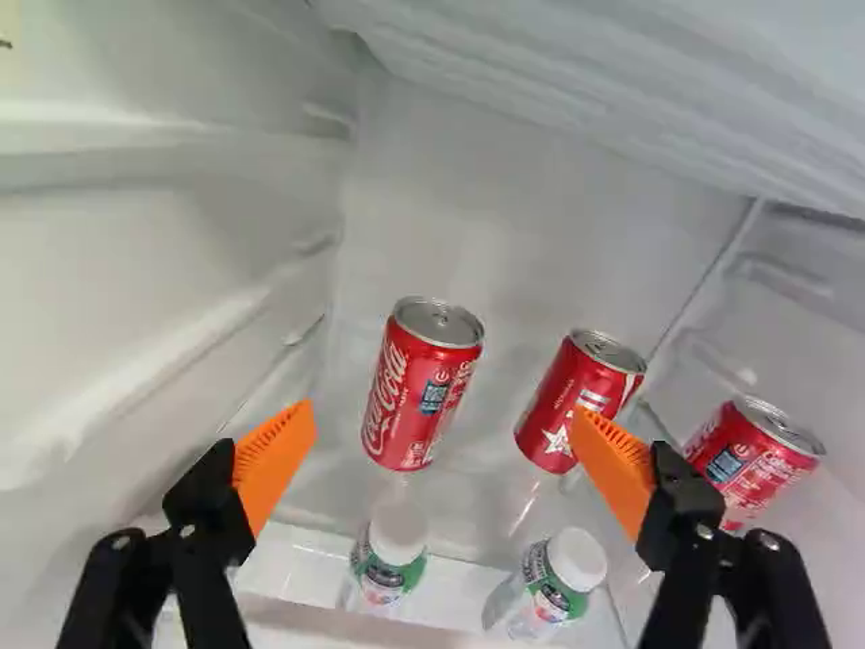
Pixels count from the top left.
Relative to the camera, the red can at (434,338) sits at a depth of 169 mm.
The object referred to as the red can at (434,338) is roughly 110 mm long.
Side to side, the width of the red can at (434,338) is about 52 mm.
Of the fridge and the white-capped bottle at (542,598), the one nearer the lens is the fridge.
